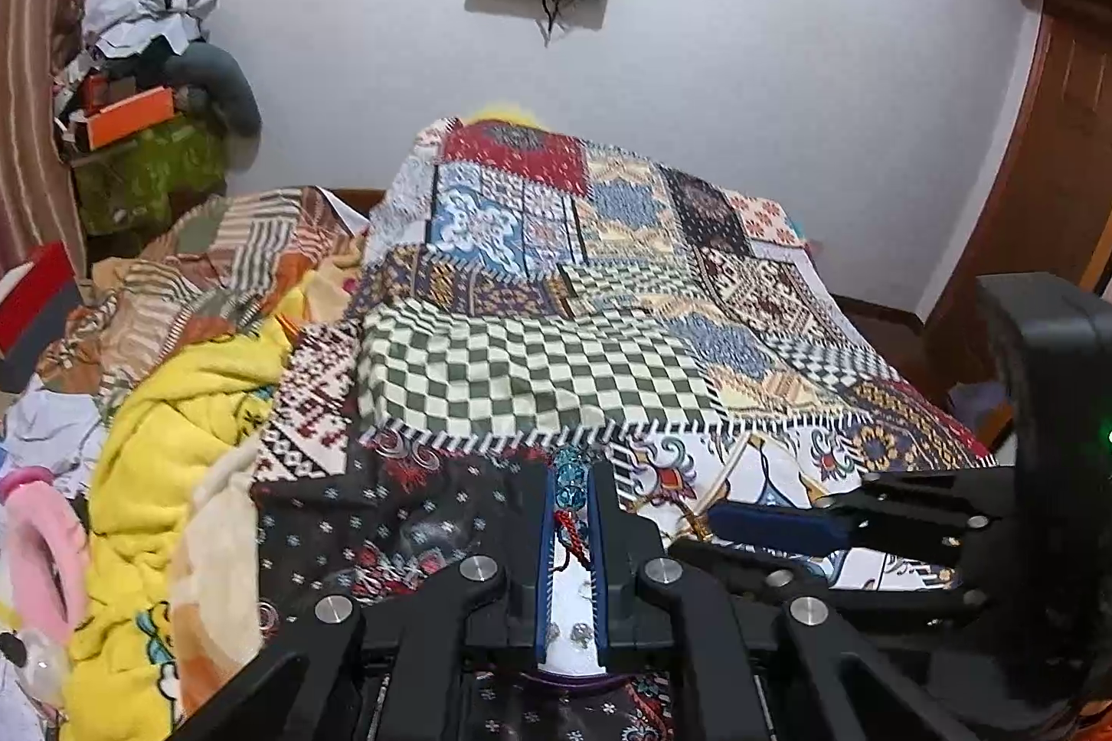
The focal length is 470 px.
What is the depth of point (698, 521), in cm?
27.2
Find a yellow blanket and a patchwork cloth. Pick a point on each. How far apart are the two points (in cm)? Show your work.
Yellow blanket: pixel (207, 396), depth ≈ 31.5 cm
Patchwork cloth: pixel (462, 376), depth ≈ 31.7 cm
Difference in the image plane ≈ 23.9 cm
Depth difference = 31.7 - 31.5 = 0.2 cm
Distance = sqrt(difference in the image plane^2 + depth difference^2) = sqrt(23.9^2 + 0.2^2) = 23.9 cm
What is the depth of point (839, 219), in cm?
164.3
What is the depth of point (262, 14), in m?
0.937
